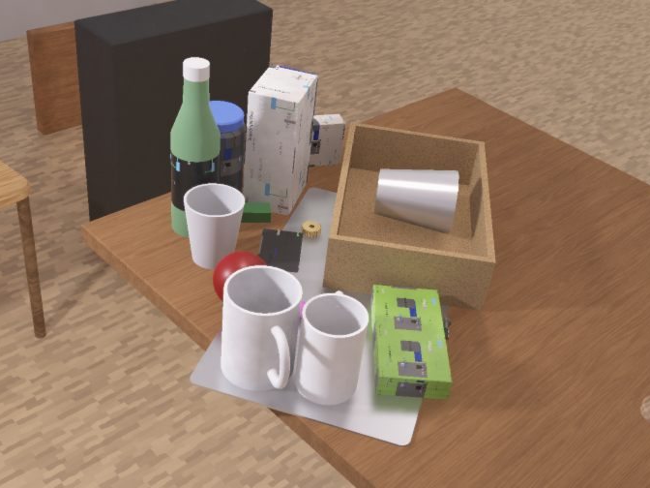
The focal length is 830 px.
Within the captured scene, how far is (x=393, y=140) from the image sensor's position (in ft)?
4.01

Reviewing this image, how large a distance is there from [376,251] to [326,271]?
7.0 cm

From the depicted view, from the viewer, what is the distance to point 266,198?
1139 millimetres

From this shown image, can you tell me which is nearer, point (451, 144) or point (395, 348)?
point (395, 348)

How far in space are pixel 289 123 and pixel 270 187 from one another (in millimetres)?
104

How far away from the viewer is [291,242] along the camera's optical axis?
1.09 meters

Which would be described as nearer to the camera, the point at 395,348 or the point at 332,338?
the point at 332,338

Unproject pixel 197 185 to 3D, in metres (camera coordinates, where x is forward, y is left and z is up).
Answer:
(1.036, 0.158, 0.073)

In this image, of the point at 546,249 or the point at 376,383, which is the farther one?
the point at 546,249

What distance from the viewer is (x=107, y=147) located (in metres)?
2.18

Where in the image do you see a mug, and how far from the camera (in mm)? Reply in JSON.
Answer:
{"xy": [257, 331], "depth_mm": 825}

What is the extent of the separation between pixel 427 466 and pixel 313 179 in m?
0.53

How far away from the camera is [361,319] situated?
85.8 centimetres

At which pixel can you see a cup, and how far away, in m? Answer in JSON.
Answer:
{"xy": [210, 228], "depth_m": 0.989}

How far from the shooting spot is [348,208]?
1167mm

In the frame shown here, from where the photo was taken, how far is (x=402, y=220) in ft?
3.67

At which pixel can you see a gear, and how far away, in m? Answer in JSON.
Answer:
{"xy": [311, 228], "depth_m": 1.107}

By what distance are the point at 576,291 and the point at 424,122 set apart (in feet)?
1.53

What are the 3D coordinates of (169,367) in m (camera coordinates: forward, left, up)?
(2.130, 0.396, -0.315)

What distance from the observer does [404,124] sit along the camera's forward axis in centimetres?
140.4
